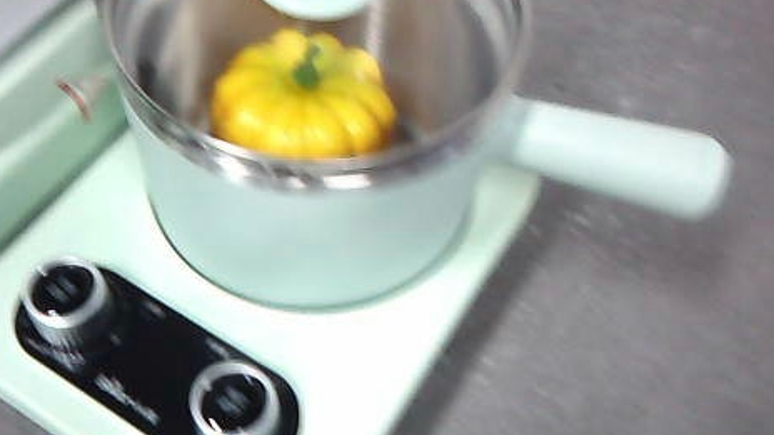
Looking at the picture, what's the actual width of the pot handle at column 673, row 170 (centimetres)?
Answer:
about 2.9 cm
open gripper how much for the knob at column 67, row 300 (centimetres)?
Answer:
about 3.3 cm
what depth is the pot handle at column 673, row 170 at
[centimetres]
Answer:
about 28.1 cm
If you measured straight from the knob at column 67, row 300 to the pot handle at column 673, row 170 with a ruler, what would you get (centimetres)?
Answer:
about 23.7 cm
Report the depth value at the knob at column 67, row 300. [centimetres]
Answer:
about 30.2 cm
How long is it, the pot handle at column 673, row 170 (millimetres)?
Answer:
about 80 mm
